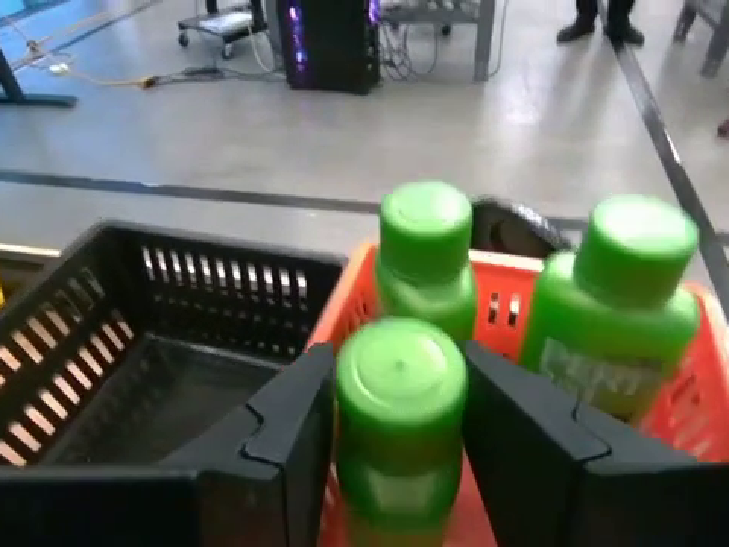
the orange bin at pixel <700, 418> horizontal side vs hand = Right.
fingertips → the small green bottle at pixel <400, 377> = 2.1 centimetres.
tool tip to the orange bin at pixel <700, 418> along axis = 1.3 centimetres.
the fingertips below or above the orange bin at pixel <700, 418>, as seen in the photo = Above.
